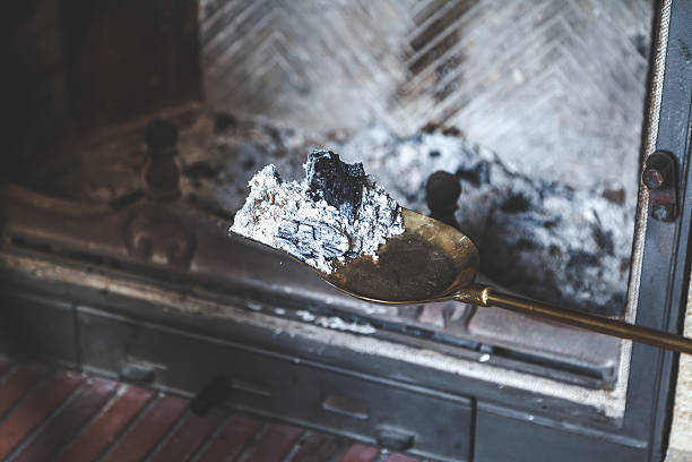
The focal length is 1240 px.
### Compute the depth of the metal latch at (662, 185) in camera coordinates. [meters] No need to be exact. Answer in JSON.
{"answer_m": 1.17}

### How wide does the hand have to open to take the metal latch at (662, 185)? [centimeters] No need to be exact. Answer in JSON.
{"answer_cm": 3}

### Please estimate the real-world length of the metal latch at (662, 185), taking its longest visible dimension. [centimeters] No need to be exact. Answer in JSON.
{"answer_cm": 6}

